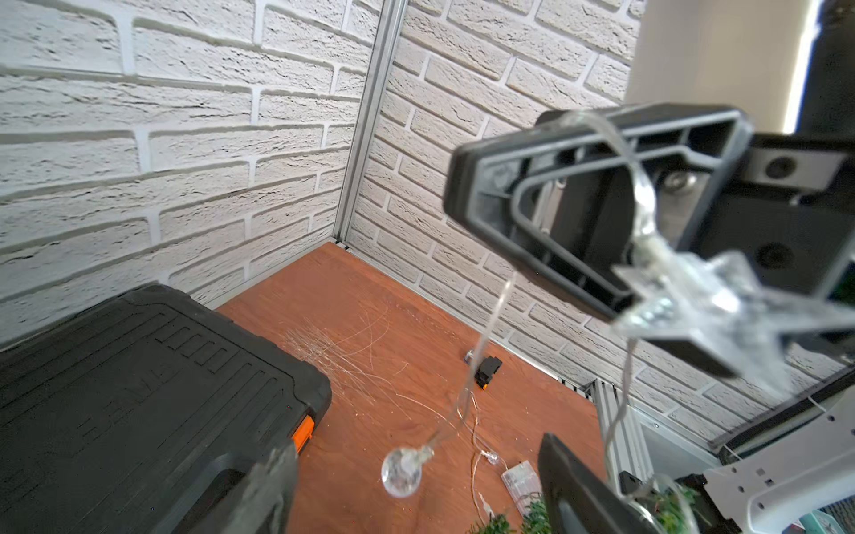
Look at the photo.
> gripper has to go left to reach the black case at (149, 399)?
yep
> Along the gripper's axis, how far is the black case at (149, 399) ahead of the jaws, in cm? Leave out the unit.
15.3
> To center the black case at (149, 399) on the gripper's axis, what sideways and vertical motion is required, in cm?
left 27.1, then down 15.1
